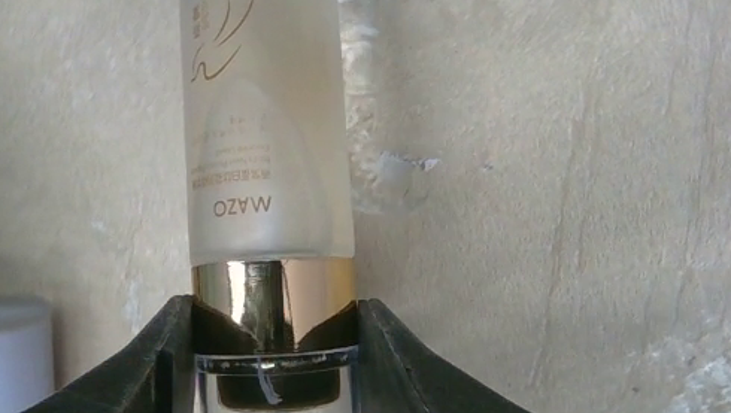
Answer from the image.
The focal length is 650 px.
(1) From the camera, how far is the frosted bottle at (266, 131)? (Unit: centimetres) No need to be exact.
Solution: about 13 centimetres
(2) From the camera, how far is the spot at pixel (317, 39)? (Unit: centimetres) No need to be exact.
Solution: about 14 centimetres
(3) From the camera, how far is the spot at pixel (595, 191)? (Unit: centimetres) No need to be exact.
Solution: about 16 centimetres
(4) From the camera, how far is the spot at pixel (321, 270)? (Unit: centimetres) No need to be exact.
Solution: about 13 centimetres
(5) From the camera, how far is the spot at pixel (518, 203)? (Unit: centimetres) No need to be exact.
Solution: about 16 centimetres
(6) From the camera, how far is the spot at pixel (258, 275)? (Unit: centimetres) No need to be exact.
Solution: about 13 centimetres
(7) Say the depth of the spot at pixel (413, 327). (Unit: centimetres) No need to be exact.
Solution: about 17 centimetres
